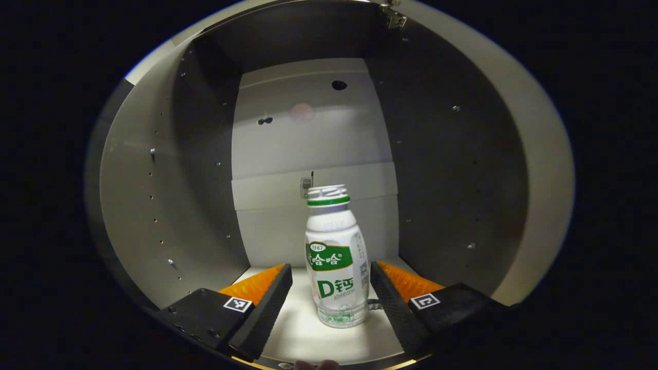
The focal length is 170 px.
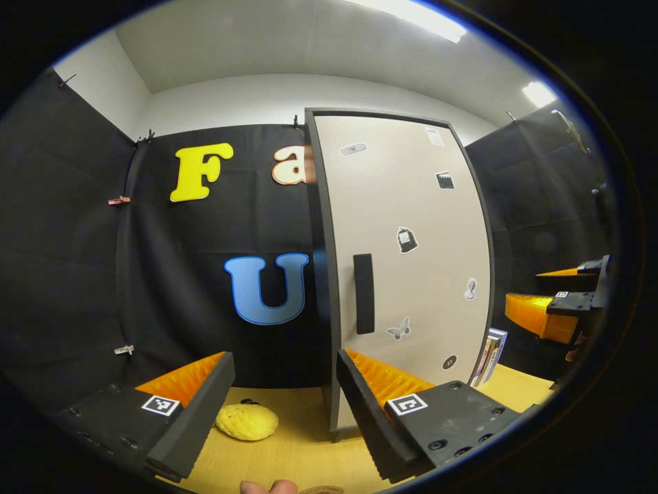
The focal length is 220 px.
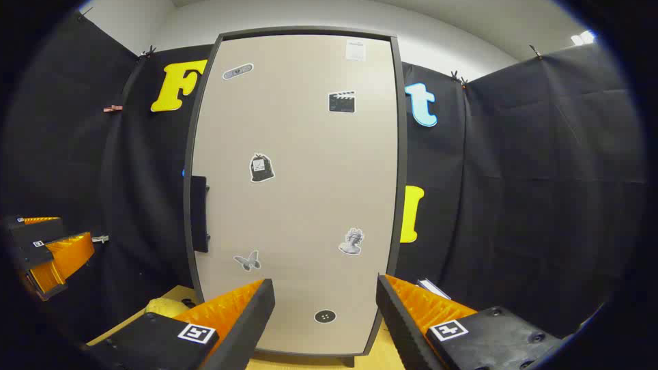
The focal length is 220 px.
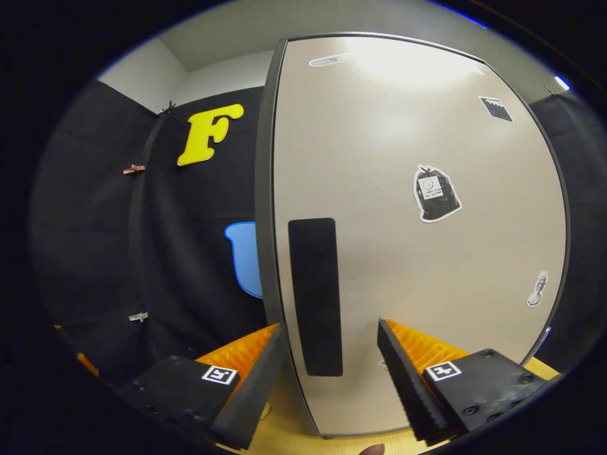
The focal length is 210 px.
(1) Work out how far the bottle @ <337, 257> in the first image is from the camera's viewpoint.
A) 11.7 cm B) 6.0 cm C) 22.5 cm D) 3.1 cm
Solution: A
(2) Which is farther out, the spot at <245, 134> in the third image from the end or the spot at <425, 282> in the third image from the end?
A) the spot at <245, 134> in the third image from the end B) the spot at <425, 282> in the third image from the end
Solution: A
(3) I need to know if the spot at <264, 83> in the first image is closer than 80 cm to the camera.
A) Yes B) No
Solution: A
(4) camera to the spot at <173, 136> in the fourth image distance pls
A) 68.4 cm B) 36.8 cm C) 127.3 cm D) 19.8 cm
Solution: A
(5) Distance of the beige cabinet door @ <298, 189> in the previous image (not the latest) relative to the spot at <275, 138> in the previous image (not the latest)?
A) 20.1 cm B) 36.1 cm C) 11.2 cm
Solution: C
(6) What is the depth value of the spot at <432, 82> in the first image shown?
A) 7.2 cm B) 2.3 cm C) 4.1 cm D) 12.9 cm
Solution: D
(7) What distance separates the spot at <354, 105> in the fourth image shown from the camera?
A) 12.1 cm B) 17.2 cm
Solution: B
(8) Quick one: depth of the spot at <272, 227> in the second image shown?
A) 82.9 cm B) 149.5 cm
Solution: A
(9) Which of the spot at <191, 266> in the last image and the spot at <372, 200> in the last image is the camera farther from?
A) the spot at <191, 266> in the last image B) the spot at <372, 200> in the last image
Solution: A
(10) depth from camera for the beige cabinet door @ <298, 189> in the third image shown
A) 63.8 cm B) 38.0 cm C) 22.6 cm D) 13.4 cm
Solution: B
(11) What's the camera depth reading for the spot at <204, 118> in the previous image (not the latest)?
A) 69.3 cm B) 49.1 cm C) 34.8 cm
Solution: C
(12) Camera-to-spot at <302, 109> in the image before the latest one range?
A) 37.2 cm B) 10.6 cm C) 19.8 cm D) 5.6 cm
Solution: A
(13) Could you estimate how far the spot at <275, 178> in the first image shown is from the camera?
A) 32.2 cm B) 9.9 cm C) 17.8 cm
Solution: A
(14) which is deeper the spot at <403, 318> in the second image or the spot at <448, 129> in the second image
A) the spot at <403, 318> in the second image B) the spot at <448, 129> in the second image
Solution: B
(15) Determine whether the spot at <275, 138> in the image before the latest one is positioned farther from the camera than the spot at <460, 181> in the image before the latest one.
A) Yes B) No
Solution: B
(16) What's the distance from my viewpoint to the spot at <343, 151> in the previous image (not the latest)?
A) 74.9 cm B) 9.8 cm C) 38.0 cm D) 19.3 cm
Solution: C
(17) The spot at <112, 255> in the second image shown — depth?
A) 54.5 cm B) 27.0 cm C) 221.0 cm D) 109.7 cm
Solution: A
